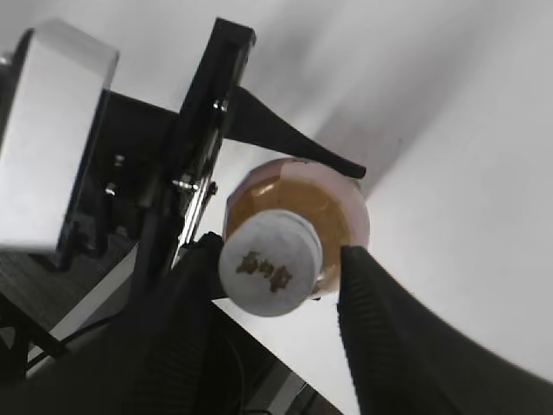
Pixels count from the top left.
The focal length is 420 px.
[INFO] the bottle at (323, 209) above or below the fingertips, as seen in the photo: above
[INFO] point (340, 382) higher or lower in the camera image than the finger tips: lower
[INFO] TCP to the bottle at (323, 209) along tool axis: 36mm
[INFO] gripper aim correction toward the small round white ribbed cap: 1mm left, 7mm up
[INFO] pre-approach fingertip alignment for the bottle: 19mm right, 4mm up
